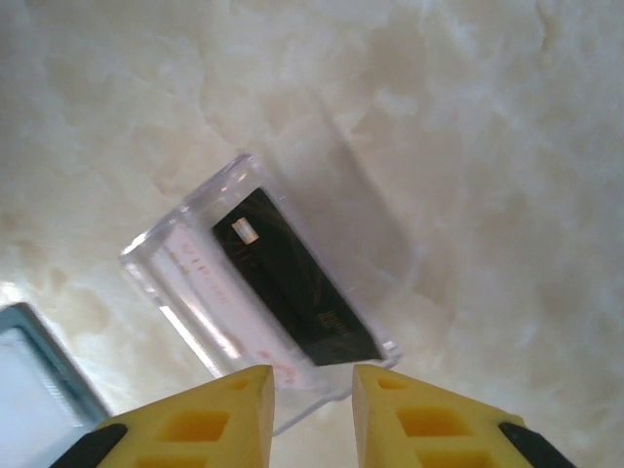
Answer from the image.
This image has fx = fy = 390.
what depth is the tray at (x=146, y=255) at
Answer in millimetres. Answer: Around 199 millimetres.
Depth of point (x=182, y=175) from the viewer? Answer in millimetres. Answer: About 200 millimetres.
Compute the depth of point (x=487, y=338) in camera coordinates. Answer in millimetres. Answer: Its depth is about 229 millimetres.
Check: point (x=169, y=269) nearer than 500 millimetres to camera? Return a boolean. Answer: true
Which is the more distant of point (x=10, y=298) and point (x=502, y=236)? Answer: Point (x=502, y=236), I'd say.
Checking: how far is point (x=489, y=176) from my camera right now? Answer in millimetres. Answer: 225 millimetres.
Checking: how far is the tray at (x=146, y=255) from point (x=489, y=176)? Answer in millimetres. Answer: Around 198 millimetres.
Tell me the distance from the camera to point (x=208, y=150). Answer in millimetres. Answer: Depth: 201 millimetres.
